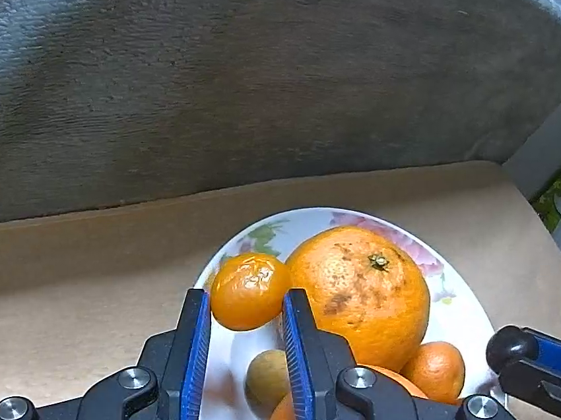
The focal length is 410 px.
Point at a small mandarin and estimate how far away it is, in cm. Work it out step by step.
Position in the image: (248, 289)
Endpoints: (249, 252), (249, 330)
Apparent size = 330 - 252 = 78 px
Actual size ≈ 2.4 cm
Distance = focal length * actual size / apparent size = 410 * 2.4 / 78 = 12.6 cm
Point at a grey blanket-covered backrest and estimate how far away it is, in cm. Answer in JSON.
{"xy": [123, 22], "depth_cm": 11.3}
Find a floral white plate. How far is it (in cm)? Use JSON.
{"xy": [466, 319], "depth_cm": 20.3}
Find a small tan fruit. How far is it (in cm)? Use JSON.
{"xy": [268, 375], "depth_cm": 15.6}
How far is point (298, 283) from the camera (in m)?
0.161
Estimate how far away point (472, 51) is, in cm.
21.4
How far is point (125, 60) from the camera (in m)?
0.123
